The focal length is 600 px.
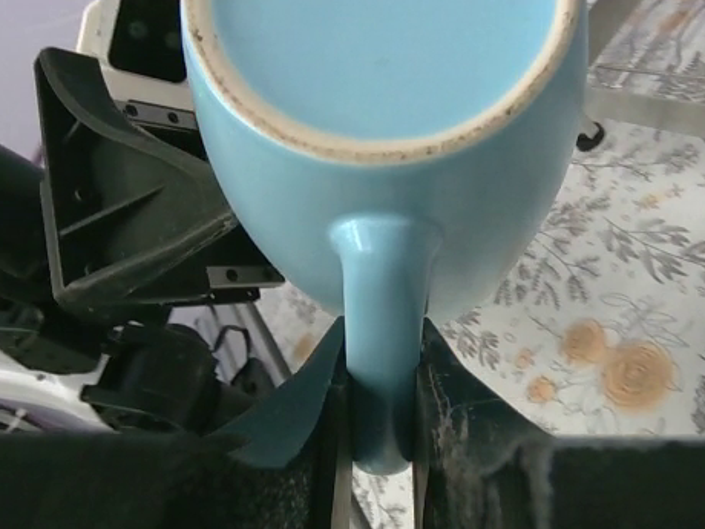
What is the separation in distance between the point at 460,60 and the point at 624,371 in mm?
285

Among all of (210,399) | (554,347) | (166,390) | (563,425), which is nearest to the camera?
(563,425)

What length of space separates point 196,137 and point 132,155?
7.8 centimetres

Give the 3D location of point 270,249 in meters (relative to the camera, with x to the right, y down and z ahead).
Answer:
(-0.015, -0.003, 0.111)

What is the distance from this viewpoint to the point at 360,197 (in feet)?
0.284

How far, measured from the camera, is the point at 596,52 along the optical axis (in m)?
0.403

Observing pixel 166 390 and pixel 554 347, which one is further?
pixel 166 390

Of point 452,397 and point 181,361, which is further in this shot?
point 181,361

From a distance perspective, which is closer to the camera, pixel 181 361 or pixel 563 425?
pixel 563 425

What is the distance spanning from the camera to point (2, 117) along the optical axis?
2.116ft

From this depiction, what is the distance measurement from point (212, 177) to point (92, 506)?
15.8cm

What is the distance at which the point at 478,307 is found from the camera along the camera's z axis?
42.8 cm

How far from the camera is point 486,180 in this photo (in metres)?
0.088

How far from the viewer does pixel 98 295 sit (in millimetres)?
214

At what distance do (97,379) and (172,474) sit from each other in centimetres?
44.9

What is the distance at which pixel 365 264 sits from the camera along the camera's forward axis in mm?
94

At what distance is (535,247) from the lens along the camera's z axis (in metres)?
0.417

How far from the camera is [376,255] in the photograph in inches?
3.65

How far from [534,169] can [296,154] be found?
3.8 centimetres

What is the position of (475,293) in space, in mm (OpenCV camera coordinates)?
(25, 6, 122)

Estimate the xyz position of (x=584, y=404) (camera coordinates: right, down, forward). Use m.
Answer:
(0.129, 0.078, 0.326)

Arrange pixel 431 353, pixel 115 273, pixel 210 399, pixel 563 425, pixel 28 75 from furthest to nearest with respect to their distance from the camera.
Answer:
pixel 28 75, pixel 210 399, pixel 563 425, pixel 115 273, pixel 431 353

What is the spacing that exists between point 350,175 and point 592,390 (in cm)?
29.0
